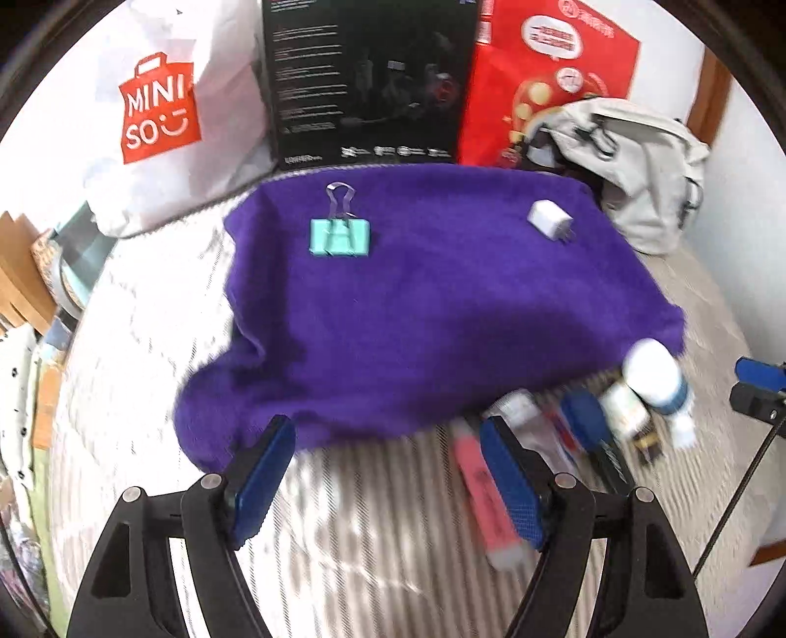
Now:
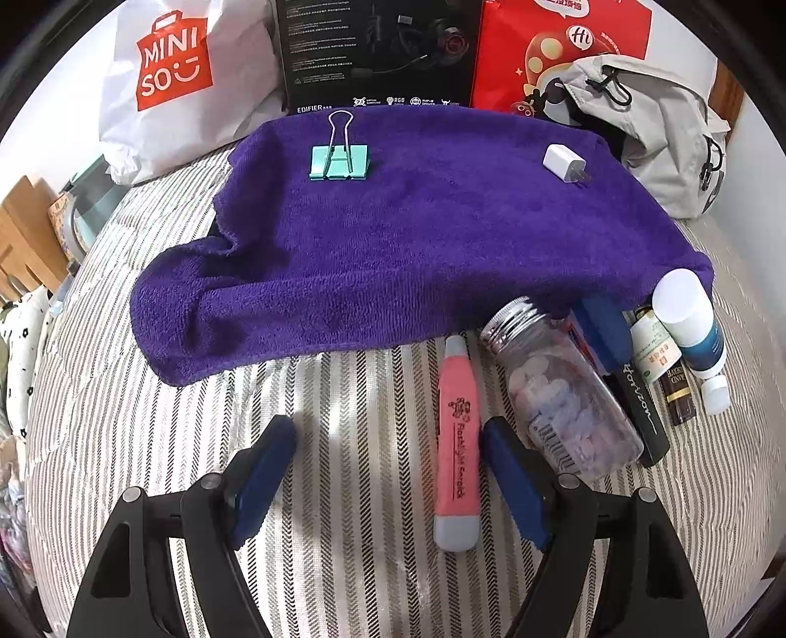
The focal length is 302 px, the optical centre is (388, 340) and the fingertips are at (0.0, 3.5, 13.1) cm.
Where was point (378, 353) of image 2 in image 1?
[396, 438]
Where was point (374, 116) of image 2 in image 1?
[369, 179]
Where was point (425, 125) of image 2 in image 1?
[418, 186]
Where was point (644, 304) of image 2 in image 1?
[619, 369]
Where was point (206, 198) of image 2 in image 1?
[204, 265]
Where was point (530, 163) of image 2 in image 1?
[517, 221]
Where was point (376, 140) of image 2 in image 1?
[371, 206]
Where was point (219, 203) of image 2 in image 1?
[232, 300]
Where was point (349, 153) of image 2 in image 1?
[349, 228]
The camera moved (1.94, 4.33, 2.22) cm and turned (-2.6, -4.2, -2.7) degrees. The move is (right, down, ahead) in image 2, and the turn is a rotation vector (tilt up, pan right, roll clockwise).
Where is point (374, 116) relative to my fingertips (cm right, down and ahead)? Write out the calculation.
Match in image 1: (369, 179)
Lens distortion: too large to triangulate
Estimated depth: about 20.9 cm
Right of the camera: about -1.3 cm
Down from the camera: about -19.4 cm
From the fingertips = (right, down, depth) - fingertips = (-1.3, -19.4, 20.9) - (0.0, 3.5, 13.1) = (-1.3, -22.9, 7.8) cm
Would the fingertips close on that exact spot? no
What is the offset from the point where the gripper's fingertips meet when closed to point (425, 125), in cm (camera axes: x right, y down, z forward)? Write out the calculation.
Match in image 1: (418, 186)
Lens distortion: too large to triangulate
Estimated depth: about 21.8 cm
Right of the camera: about 3.3 cm
Down from the camera: about -19.2 cm
From the fingertips = (right, down, depth) - fingertips = (3.3, -19.2, 21.8) - (0.0, 3.5, 13.1) = (3.3, -22.7, 8.7) cm
Would the fingertips close on that exact spot? no
